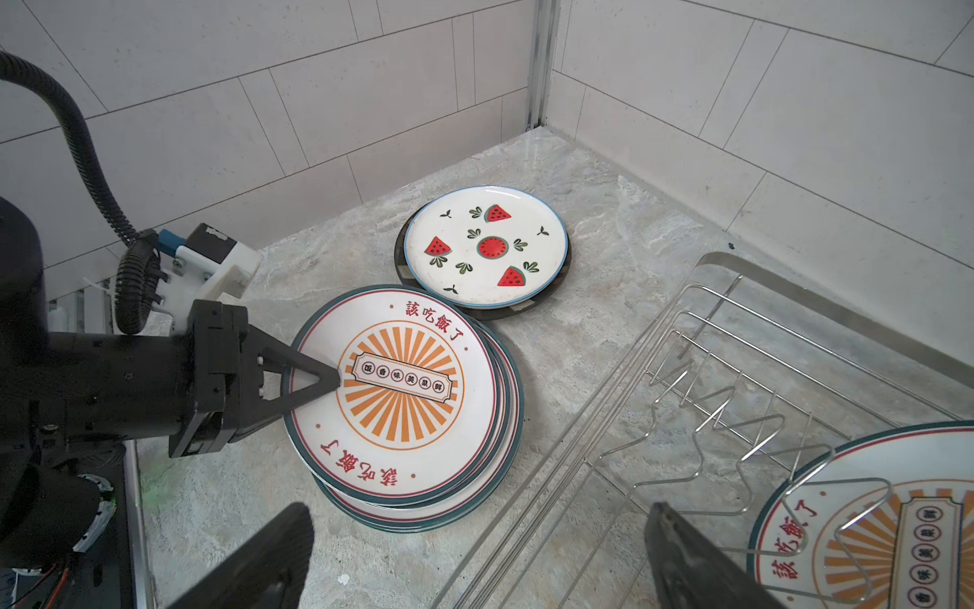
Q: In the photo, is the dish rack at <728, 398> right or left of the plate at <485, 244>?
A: right
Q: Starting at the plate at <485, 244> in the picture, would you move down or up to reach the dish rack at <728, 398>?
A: down
